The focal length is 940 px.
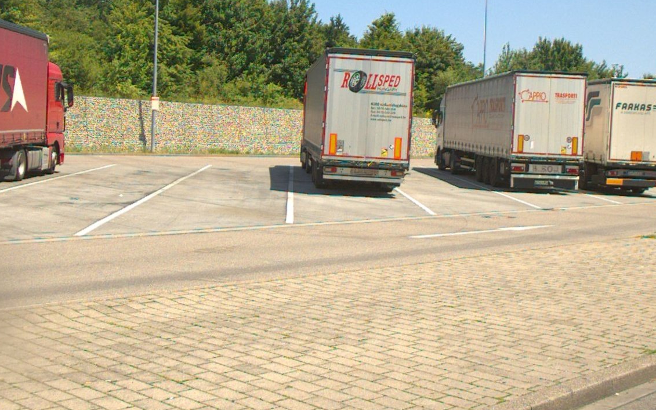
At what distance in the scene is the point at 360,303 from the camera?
8.49 meters

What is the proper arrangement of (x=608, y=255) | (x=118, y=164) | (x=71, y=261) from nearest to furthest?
(x=71, y=261) → (x=608, y=255) → (x=118, y=164)

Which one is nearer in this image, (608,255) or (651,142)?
(608,255)

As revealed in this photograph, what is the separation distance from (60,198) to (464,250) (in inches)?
444

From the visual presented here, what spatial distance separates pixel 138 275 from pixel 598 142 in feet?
87.6

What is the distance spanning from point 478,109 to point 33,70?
729 inches

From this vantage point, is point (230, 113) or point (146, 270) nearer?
point (146, 270)

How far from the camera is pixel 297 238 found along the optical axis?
15690 mm

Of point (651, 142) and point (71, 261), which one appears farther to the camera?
point (651, 142)

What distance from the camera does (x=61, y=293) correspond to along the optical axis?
9.11 meters

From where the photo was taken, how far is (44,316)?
733cm

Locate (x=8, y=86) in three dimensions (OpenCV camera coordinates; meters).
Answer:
(-8.28, -2.94, 24.03)

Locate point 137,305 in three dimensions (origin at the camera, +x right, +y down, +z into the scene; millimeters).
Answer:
(-1621, 809, 7968)

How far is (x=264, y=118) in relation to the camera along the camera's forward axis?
5444 cm

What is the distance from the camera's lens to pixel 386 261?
12.5m

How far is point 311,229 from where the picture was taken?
17.4m

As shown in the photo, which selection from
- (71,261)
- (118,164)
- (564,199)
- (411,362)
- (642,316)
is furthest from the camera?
(118,164)

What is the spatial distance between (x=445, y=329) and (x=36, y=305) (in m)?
3.61

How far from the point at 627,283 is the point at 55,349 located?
6440 millimetres

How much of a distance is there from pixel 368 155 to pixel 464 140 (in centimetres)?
1484

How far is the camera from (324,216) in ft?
67.6

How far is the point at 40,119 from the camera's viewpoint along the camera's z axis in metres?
27.2

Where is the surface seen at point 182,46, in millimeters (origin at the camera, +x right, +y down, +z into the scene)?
(-8297, -8604, 52866)
